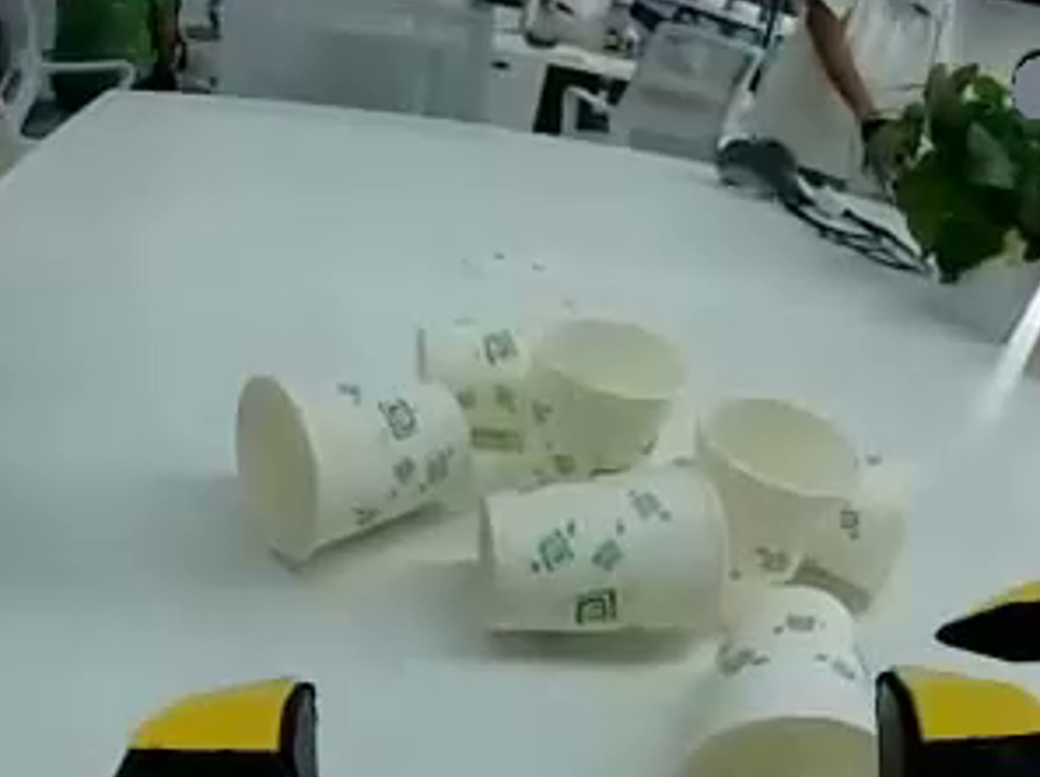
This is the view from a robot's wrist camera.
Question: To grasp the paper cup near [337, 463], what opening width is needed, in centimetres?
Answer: roughly 5.9 centimetres

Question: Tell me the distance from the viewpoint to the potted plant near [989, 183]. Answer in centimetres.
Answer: roughly 75.7 centimetres

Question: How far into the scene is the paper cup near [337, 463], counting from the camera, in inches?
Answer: roughly 10.4 inches

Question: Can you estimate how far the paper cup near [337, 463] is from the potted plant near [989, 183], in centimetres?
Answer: roughly 77.6 centimetres

